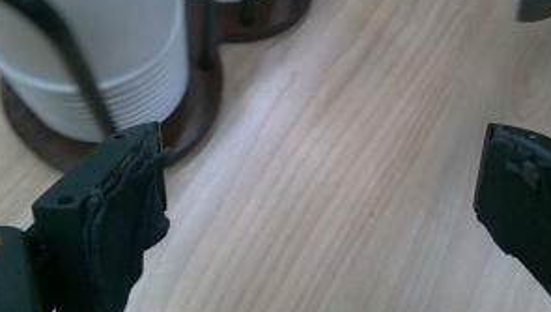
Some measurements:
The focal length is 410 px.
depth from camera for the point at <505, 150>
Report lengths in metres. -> It's 0.086m away.
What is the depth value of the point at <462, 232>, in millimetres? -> It's 213mm away.
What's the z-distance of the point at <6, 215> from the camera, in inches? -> Its depth is about 7.2in.
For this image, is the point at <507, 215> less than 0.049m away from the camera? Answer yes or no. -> no
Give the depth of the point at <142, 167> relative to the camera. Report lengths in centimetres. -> 8.7cm, roughly.
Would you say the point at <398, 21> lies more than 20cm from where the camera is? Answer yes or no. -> yes
